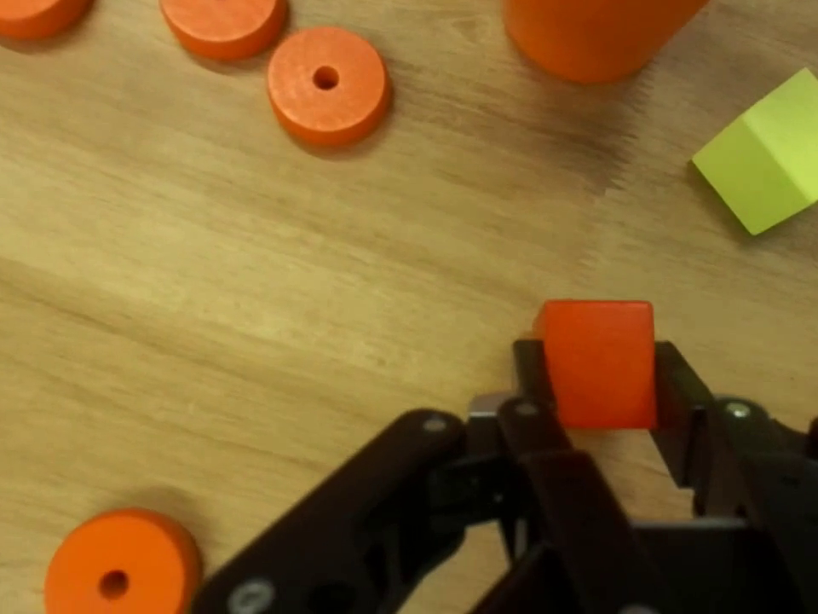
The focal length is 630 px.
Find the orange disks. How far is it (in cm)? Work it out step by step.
Location: (344, 101)
Edges: (269, 97), (389, 77)
Span in pixels = sqrt((389 - 269)^2 + (97 - 77)^2) = 122 px
Real span: about 3.6 cm
Depth = focal length * real span / span in pixels = 630 * 3.6 / 122 = 18.6 cm
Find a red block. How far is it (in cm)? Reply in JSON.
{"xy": [599, 341], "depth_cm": 16.1}
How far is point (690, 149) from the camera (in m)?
0.21
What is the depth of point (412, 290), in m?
0.20
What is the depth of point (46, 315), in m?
0.18
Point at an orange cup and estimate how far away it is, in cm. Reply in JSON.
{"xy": [595, 36], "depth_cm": 17.6}
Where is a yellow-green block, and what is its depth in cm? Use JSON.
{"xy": [784, 153], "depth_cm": 18.4}
